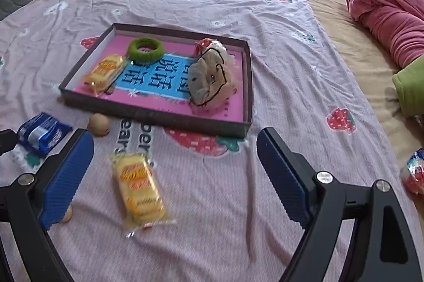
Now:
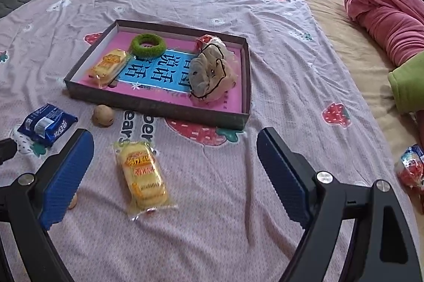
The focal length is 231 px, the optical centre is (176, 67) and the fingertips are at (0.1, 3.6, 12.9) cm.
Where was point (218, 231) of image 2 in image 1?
[218, 247]
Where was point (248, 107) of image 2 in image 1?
[250, 114]
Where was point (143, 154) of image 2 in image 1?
[140, 166]
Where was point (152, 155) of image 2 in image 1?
[149, 168]
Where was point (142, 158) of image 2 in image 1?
[138, 172]
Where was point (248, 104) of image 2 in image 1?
[250, 110]
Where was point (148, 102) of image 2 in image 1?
[145, 110]
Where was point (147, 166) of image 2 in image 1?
[144, 180]
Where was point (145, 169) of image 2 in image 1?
[141, 183]
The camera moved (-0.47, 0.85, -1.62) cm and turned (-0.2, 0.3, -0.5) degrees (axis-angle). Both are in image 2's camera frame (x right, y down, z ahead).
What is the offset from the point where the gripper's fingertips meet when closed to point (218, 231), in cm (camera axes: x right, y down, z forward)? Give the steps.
Same point in image 1: (218, 247)
Lens distortion: too large to triangulate
Estimated depth ≈ 19.6 cm
Right of the camera ≈ 4.4 cm
Down from the camera ≈ 17.4 cm
Offset = (right, down, depth) − fingertips = (4.4, 17.4, 19.6) − (0.1, 3.6, 12.9) = (4.3, 13.8, 6.7) cm
Between the fingers? no
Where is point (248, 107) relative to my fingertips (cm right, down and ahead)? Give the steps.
Same point in image 1: (250, 114)
Lens distortion: small
Corrected for the turn = (250, 114) rotated by (0.2, -0.3, 0.5) degrees = (248, 114)
Disparity in y = 114 − 107 = 7 px, too small to triangulate
Estimated depth ≈ 32.8 cm
Right of the camera ≈ 10.6 cm
Down from the camera ≈ 6.0 cm
Offset = (right, down, depth) − fingertips = (10.6, 6.0, 32.8) − (0.1, 3.6, 12.9) = (10.5, 2.4, 19.9) cm
Between the fingers? no
